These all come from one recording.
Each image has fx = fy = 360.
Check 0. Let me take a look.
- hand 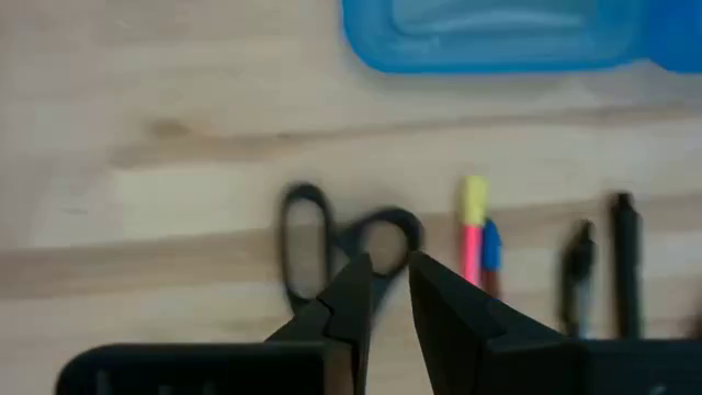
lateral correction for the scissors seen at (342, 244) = left
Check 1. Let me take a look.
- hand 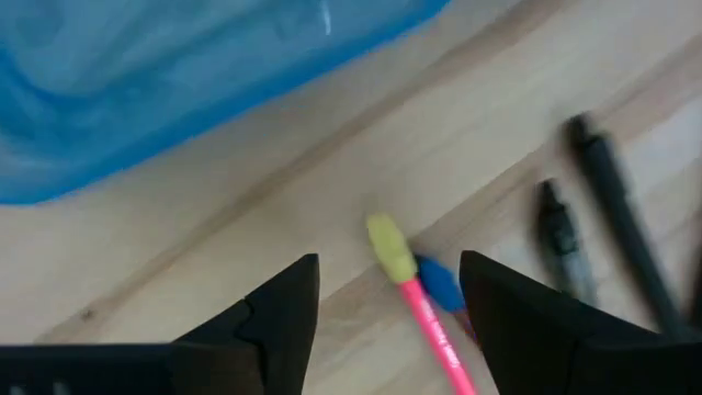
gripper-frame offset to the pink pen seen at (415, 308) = right by 0.010 m / down by 0.019 m / forward by 0.003 m
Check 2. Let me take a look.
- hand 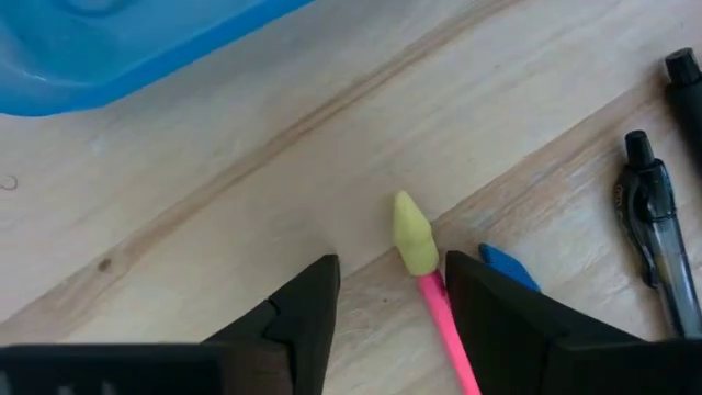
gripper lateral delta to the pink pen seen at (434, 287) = right by 0.012 m
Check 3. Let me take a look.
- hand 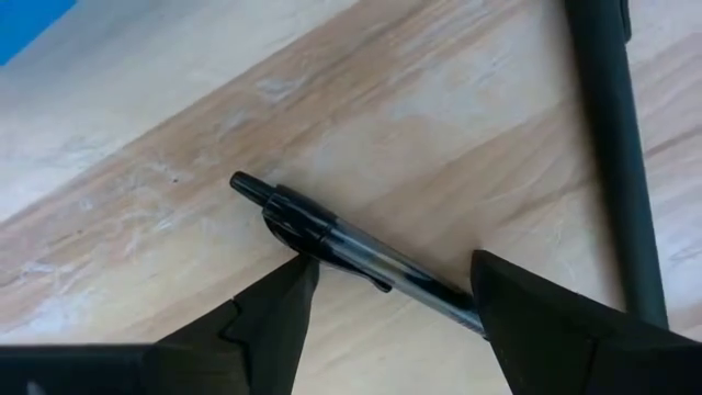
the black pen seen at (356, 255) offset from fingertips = left by 0.009 m / up by 0.014 m / back by 0.020 m
